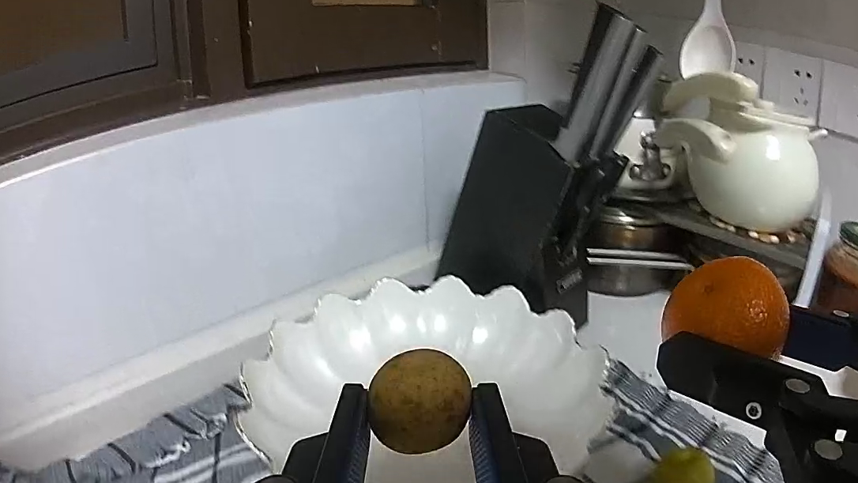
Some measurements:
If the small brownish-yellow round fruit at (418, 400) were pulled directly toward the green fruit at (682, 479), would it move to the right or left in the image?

Right.

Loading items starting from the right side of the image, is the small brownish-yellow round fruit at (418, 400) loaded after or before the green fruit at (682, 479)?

After.

